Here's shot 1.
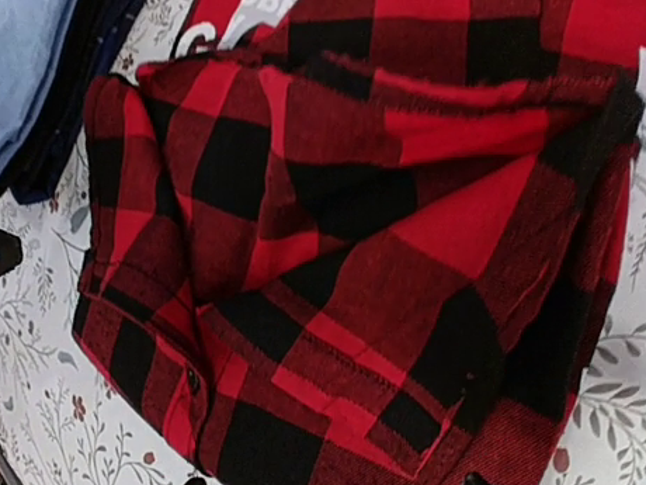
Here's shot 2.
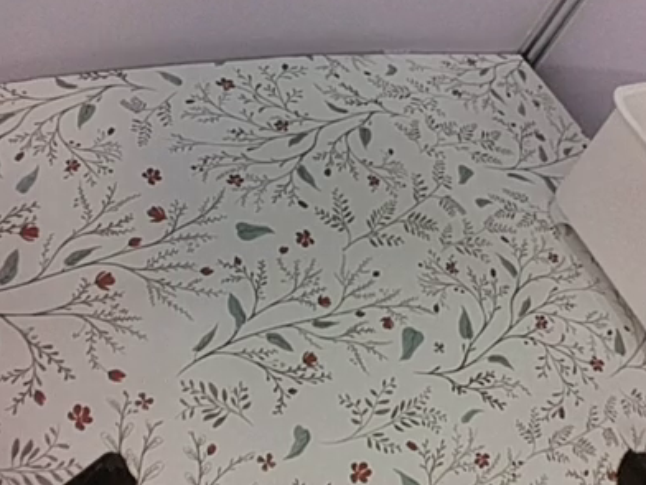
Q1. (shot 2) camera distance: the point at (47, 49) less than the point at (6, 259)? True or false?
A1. False

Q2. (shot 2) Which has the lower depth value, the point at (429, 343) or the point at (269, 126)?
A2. point at (429, 343)

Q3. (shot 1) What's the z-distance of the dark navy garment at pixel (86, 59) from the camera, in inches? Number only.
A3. 12.4

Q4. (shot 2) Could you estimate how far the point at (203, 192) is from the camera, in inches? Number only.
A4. 18.7

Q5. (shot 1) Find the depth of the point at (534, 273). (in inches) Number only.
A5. 4.2

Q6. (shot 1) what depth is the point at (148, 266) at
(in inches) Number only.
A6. 7.6

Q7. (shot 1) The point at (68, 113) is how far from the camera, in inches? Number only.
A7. 12.9

